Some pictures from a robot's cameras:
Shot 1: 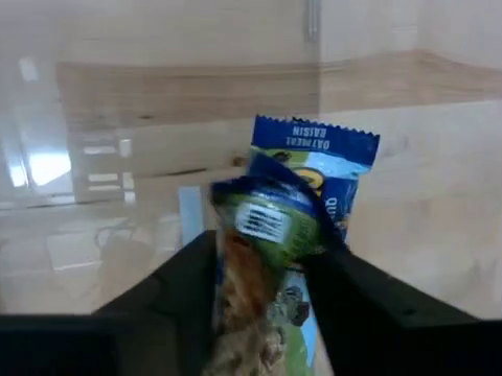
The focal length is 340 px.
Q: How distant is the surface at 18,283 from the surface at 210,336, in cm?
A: ~11 cm
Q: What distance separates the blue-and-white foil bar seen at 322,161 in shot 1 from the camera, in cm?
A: ~9 cm
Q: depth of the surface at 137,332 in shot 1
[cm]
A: ~4 cm
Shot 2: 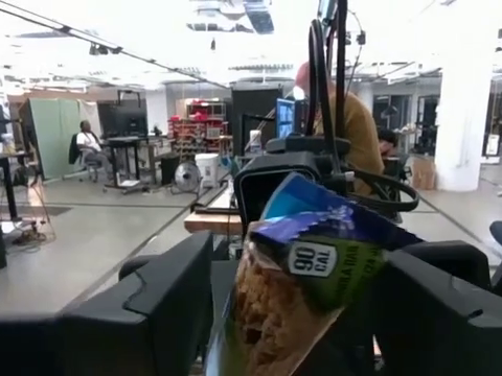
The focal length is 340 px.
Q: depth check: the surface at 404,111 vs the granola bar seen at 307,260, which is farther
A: the surface at 404,111
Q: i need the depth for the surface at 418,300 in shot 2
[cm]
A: ~7 cm
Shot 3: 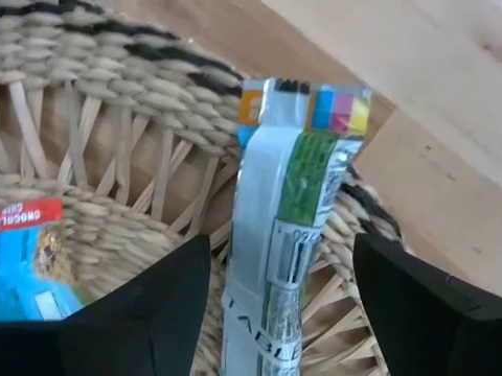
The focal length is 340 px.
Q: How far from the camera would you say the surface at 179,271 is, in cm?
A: ~8 cm
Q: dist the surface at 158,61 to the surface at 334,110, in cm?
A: ~6 cm
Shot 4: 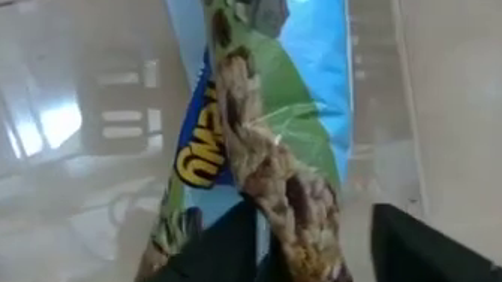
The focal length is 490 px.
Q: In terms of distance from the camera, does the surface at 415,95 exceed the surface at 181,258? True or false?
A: true
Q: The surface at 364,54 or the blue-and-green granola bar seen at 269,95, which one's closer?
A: the blue-and-green granola bar seen at 269,95
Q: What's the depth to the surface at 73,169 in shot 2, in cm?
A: ~589 cm
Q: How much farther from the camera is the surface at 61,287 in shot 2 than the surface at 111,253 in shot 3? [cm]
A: 280 cm
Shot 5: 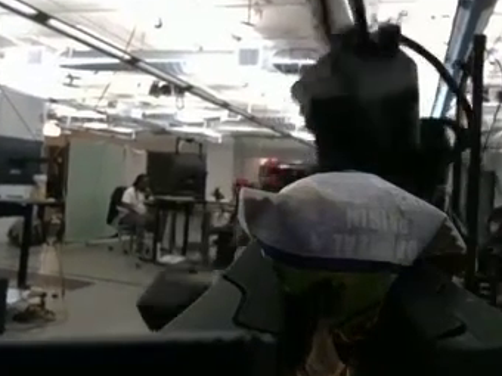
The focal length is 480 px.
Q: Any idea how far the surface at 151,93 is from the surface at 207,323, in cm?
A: ~623 cm
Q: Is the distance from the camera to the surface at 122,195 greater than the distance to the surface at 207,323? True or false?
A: true
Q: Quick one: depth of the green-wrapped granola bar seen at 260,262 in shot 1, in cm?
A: ~9 cm
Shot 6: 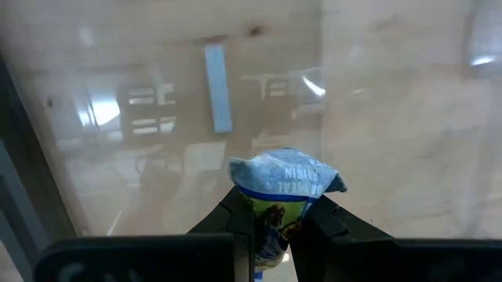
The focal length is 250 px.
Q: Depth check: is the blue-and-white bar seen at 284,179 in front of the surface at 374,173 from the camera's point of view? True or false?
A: true
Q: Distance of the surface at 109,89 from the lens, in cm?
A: ~13 cm
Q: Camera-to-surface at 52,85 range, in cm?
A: ~12 cm
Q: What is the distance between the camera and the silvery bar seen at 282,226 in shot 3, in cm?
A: ~9 cm
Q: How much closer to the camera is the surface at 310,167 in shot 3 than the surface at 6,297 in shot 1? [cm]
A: 5 cm
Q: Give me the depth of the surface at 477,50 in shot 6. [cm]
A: ~15 cm
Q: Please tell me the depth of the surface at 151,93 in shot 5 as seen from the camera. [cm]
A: ~605 cm
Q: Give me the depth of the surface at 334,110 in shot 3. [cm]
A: ~9 cm
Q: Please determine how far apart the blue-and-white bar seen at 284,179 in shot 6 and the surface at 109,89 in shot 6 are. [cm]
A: ~10 cm
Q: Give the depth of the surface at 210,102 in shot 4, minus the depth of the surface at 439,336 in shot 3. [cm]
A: 4 cm
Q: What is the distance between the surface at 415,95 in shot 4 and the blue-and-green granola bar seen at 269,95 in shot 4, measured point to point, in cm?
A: ~8 cm
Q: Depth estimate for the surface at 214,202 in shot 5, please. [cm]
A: ~614 cm
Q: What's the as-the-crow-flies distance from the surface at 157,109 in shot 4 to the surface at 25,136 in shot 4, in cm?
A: ~4 cm
